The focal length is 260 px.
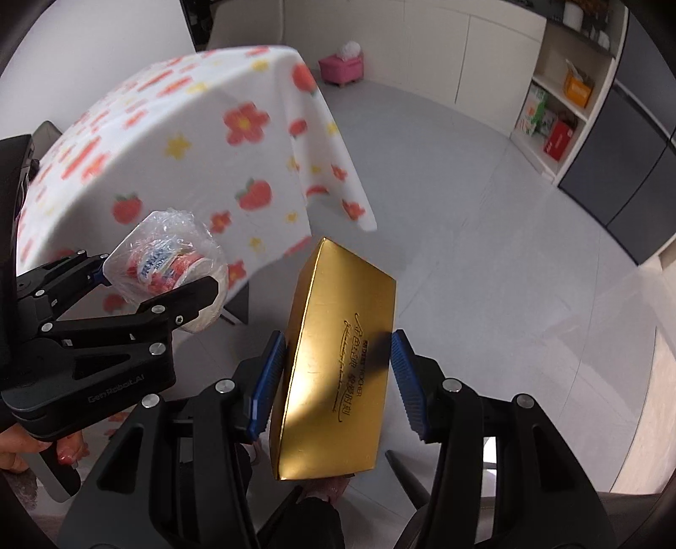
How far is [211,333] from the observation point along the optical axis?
83.3 centimetres

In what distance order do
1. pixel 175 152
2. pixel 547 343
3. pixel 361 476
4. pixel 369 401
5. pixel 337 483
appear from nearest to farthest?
1. pixel 369 401
2. pixel 175 152
3. pixel 337 483
4. pixel 361 476
5. pixel 547 343

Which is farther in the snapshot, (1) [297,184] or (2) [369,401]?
(1) [297,184]

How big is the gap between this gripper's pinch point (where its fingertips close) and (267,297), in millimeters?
793

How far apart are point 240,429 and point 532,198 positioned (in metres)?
1.489

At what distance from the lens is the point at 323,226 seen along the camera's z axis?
3.270 ft

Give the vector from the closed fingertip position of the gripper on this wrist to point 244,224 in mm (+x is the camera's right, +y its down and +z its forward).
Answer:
(-132, -103, 219)

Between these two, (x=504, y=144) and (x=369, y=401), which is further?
(x=504, y=144)

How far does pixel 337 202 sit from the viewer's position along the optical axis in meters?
0.505

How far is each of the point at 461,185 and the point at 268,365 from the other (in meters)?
1.230

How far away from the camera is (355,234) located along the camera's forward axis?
972 mm

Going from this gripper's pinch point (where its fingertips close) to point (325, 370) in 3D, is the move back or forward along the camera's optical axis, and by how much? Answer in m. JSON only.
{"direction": "back", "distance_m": 0.030}

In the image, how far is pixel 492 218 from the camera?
979mm

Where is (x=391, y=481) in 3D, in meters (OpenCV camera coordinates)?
(0.170, 0.653, 0.599)

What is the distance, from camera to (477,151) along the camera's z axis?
1184 mm

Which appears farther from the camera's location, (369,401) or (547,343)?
(547,343)

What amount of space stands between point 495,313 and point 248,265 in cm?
82.9

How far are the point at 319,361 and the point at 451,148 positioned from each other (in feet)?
4.720

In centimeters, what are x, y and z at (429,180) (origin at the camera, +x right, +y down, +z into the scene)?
(42.3, -41.6, 108.4)

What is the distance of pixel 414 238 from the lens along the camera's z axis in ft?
3.117

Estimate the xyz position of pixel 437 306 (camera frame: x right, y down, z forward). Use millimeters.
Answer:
(337, 117, 829)

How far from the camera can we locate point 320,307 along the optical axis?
0.352 ft

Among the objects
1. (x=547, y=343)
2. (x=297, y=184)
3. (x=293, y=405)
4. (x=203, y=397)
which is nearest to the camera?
(x=203, y=397)

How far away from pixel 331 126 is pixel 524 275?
0.953m

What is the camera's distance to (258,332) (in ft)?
2.712

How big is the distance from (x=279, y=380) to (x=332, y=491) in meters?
0.727

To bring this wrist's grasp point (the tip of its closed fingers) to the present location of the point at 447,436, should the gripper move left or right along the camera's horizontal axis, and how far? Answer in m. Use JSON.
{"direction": "right", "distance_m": 0.028}
